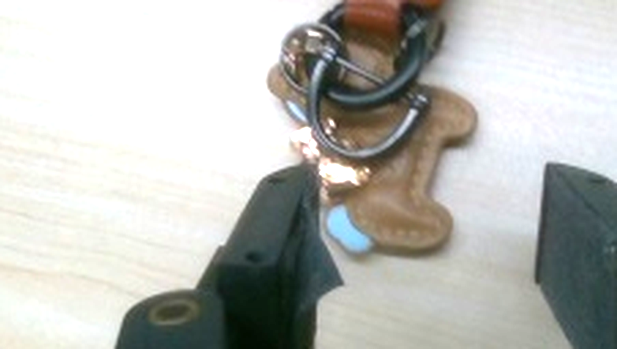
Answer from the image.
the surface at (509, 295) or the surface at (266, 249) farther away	The surface at (509, 295)
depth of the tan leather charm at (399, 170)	13 cm
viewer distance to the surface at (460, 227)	13 cm
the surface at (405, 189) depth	13 cm
